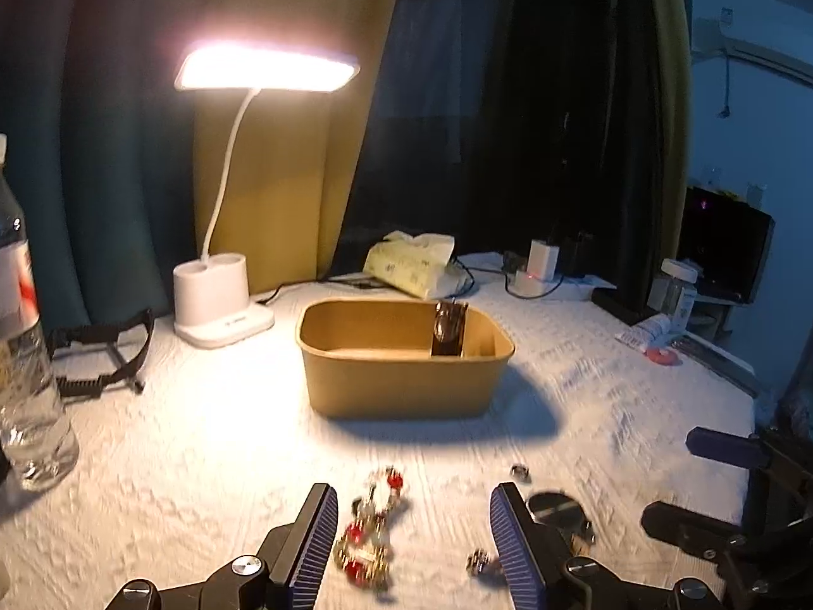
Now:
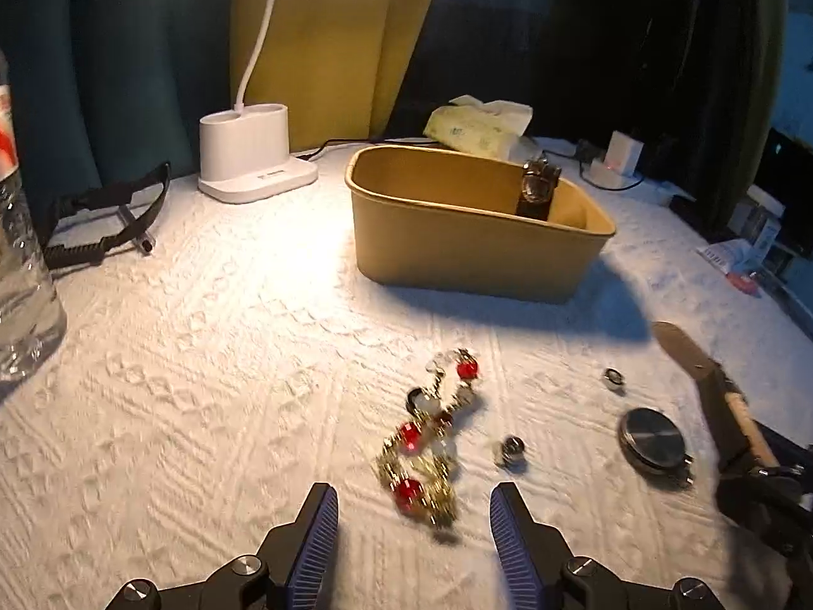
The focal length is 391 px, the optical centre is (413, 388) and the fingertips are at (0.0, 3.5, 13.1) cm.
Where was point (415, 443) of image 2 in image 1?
[359, 537]
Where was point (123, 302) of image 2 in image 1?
[126, 434]
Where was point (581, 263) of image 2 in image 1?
[489, 383]
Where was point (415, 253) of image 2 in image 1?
[353, 394]
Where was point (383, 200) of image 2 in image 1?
[324, 357]
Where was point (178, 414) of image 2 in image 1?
[184, 524]
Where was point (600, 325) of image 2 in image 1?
[511, 429]
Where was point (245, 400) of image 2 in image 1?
[234, 514]
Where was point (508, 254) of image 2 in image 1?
[427, 387]
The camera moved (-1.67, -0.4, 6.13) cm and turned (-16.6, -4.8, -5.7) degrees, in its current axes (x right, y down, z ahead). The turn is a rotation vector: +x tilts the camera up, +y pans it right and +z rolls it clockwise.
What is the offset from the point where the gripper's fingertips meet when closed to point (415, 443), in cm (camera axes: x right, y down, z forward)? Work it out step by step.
Same point in image 1: (359, 537)
Lens distortion: too large to triangulate
Depth by eye ≈ 14.9 cm
Right of the camera = (x − centre x) × depth / focal length = (415 − 413) × 14.9 / 391 = 0.1 cm
Down from the camera = (y − centre y) × depth / focal length = (443 − 388) × 14.9 / 391 = 2.1 cm
From the fingertips = (right, down, depth) − fingertips = (0.1, 2.1, 14.9) − (0.0, 3.5, 13.1) = (0.1, -1.4, 1.8) cm
Between the fingers? no
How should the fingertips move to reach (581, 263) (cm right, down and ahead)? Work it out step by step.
Same point in image 1: (489, 383)
Lens distortion: too large to triangulate
Depth by eye ≈ 20.4 cm
Right of the camera ≈ 9.8 cm
Down from the camera ≈ -7.3 cm
From the fingertips = (right, down, depth) − fingertips = (9.8, -7.3, 20.4) − (0.0, 3.5, 13.1) = (9.8, -10.8, 7.3) cm
Between the fingers? no
